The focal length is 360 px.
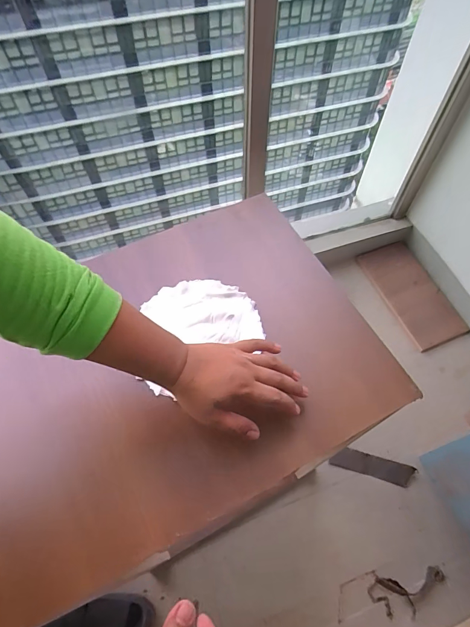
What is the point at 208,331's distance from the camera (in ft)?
1.653

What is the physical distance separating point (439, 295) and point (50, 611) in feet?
4.458

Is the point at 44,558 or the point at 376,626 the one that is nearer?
the point at 44,558

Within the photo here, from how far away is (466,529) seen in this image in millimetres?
934

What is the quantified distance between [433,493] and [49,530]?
101.3 cm

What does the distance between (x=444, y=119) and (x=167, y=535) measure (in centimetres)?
131.0

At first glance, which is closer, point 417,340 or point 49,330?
point 49,330

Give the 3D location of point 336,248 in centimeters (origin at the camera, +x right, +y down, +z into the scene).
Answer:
(37.2, -23.4, 133.4)

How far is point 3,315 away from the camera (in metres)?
0.301

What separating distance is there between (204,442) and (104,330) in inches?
7.61

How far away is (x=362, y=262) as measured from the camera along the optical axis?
1.372 meters

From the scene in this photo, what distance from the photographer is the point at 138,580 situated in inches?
34.66

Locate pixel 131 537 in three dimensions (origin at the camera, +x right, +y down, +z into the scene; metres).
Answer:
(-0.110, 0.242, 0.383)

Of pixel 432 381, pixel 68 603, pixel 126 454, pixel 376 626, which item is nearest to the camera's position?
pixel 68 603

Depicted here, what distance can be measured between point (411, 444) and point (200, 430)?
0.895 metres

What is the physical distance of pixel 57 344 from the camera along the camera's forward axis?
1.090 ft

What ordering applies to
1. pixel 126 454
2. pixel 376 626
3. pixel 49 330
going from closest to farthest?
pixel 49 330
pixel 126 454
pixel 376 626

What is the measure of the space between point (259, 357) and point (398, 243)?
1.157 meters

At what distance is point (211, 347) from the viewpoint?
0.435 m

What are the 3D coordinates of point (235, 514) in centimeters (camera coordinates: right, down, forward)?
(0.3, 54.7, 96.0)

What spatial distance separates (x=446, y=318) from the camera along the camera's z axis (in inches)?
49.67

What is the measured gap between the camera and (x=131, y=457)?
43.3cm

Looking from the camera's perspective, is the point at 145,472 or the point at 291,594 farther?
the point at 291,594
